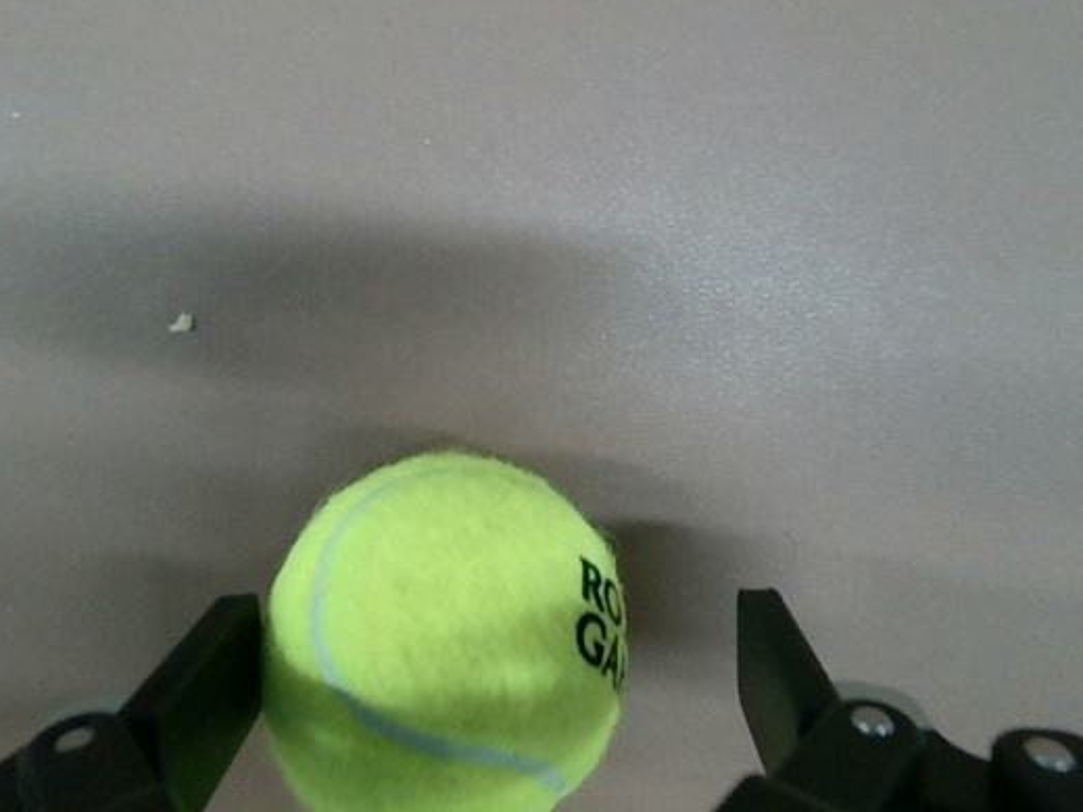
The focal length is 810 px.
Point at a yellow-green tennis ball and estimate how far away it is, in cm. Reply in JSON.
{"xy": [449, 654], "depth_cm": 12.9}
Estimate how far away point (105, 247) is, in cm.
18.0
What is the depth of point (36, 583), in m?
0.18
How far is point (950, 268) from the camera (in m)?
0.19
